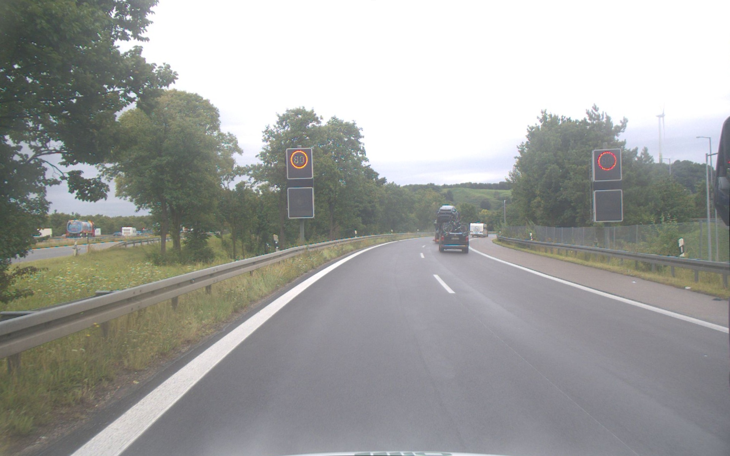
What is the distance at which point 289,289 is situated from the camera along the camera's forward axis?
49.3 ft

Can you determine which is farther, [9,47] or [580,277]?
[580,277]

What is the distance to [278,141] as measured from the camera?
37557 millimetres

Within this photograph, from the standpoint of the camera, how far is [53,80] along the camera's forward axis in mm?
9709

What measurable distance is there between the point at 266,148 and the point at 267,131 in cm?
197

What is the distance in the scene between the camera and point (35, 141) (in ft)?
34.1

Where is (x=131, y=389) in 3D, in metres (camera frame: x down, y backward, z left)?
(1.47, -5.75, 2.24)

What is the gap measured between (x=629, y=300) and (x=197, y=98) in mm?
42327

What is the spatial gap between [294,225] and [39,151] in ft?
90.5

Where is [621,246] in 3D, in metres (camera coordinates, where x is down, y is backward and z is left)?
(1.03, -29.61, -12.10)

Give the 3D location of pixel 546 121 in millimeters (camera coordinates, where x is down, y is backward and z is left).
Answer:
(-10359, -64647, -18450)

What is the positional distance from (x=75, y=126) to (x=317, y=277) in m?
9.17

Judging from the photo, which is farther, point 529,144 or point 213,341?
point 529,144

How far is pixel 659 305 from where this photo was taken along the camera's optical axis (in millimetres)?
13097

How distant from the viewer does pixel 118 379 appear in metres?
5.98

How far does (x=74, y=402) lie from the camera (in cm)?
510

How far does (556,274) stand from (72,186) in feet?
52.1

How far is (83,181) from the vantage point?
442 inches

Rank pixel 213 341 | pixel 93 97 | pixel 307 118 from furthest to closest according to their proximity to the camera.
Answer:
pixel 307 118 > pixel 93 97 > pixel 213 341

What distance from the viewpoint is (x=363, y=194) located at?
6532cm

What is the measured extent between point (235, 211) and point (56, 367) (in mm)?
64930

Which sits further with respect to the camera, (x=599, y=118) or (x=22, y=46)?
(x=599, y=118)

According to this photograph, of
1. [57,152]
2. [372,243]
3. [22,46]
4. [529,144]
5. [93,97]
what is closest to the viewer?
[22,46]
